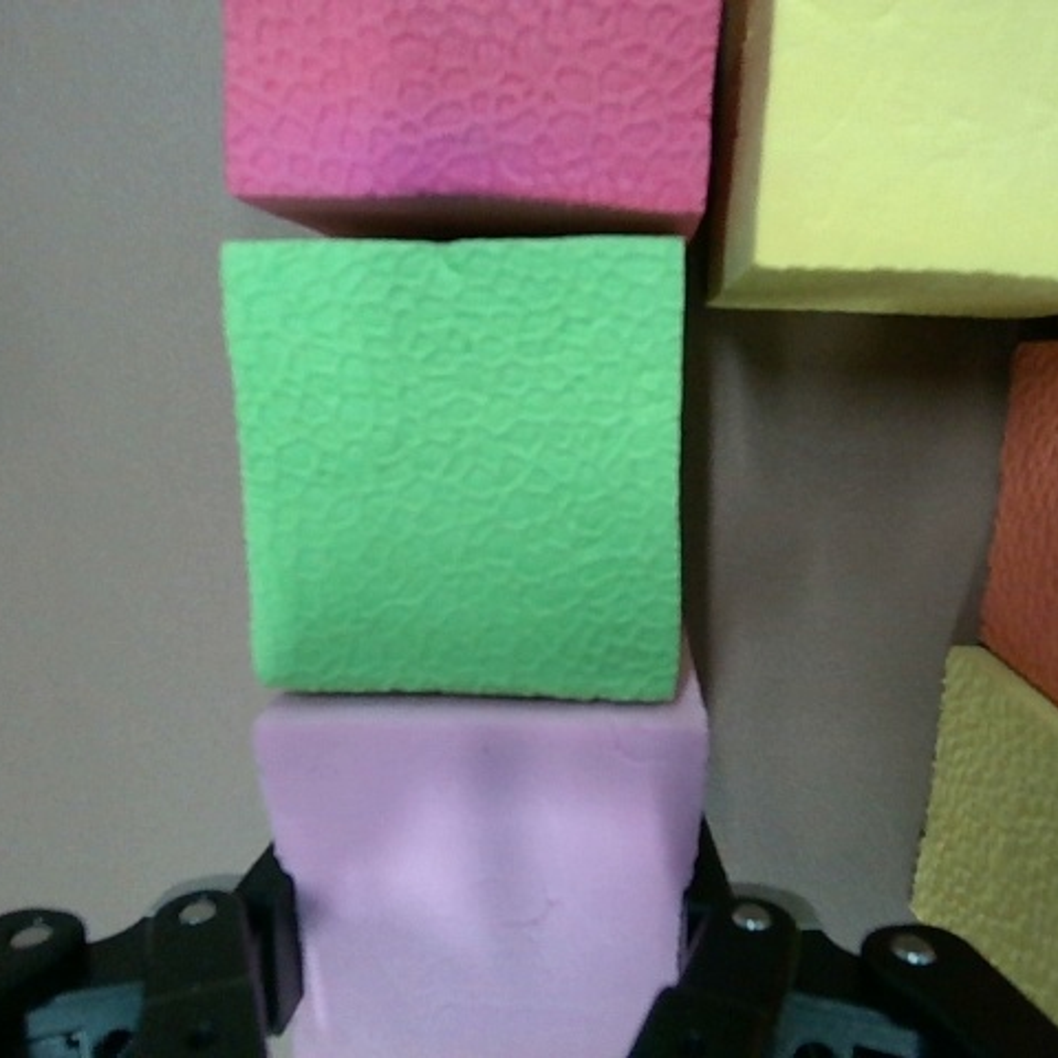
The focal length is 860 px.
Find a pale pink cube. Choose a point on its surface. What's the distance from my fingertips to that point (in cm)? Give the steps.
Where the fingertips would meet: at (501, 861), depth ~ 16.4 cm
Pale pink cube: at (481, 849), depth ~ 11.8 cm
Ahead = object depth - fingertip depth = 11.8 - 16.4 = -4.6 cm
Right of the fingertips ~ 0.0 cm
Down from the fingertips ~ -1.9 cm
Straight-line distance = sqrt(ahead**2 + right**2 + down**2) = sqrt((-4.6)**2 + 0.0**2 + (-1.9)**2) = 5.0 cm
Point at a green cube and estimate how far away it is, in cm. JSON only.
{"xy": [459, 468], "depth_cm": 10.7}
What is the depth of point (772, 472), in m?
0.17
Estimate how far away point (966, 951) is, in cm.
10.5
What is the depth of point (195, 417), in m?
0.17
